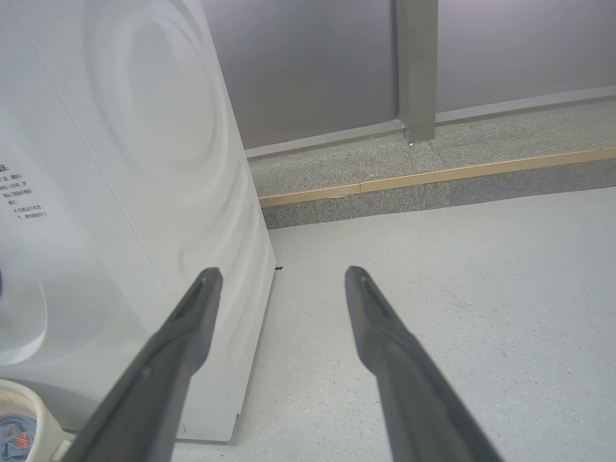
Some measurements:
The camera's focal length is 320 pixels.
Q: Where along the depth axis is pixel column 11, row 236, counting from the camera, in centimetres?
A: approximately 27.2 cm
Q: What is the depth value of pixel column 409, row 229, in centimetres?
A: approximately 87.2 cm
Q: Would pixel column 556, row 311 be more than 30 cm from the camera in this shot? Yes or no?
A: yes
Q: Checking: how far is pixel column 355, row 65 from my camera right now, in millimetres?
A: approximately 1078 mm
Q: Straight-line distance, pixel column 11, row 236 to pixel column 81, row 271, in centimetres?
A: approximately 8.4 cm
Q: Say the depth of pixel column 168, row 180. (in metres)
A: approximately 0.369 m
